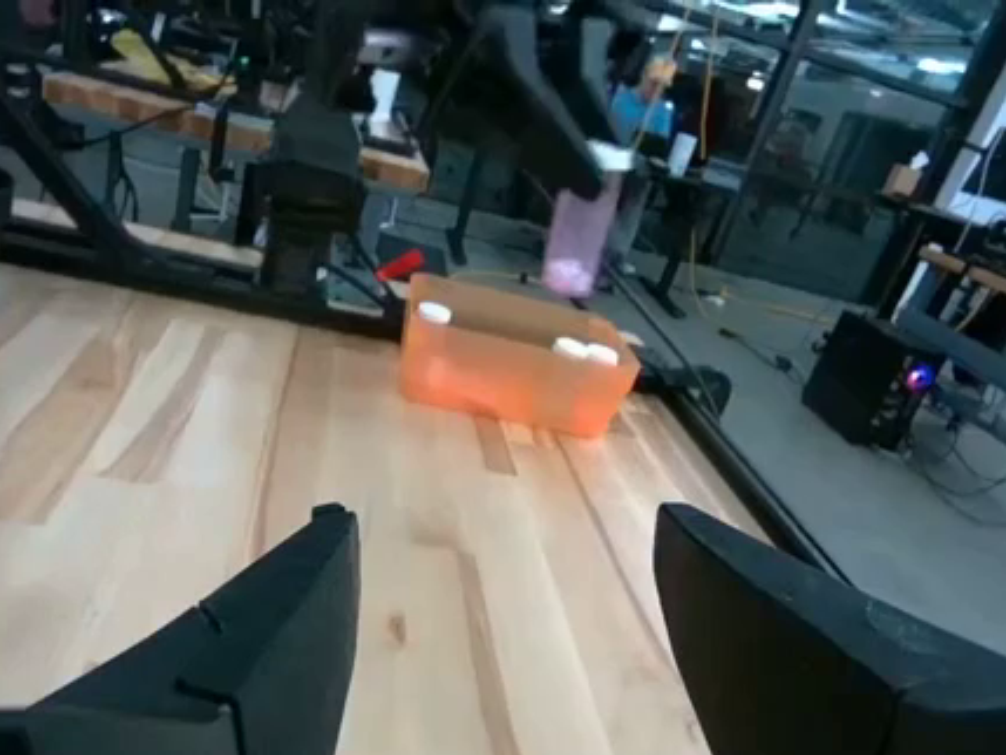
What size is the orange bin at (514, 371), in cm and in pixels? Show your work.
True size ≈ 18.2 cm
Edge pixels: (401, 331), (634, 383)
Size in pixels = √((634 - 401)² + (383 - 331)²) = 239 px
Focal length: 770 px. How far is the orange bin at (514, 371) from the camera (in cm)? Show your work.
Depth = focal length · true size / size in pixels = 770 · 18.2 / 239 = 58.6 cm
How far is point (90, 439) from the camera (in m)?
0.434
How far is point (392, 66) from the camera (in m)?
0.299
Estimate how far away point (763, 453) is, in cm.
289.4
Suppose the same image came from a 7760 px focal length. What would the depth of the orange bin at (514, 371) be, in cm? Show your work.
Depth = focal length · true size / size in pixels = 7760 · 18.2 / 239 = 590.9 cm
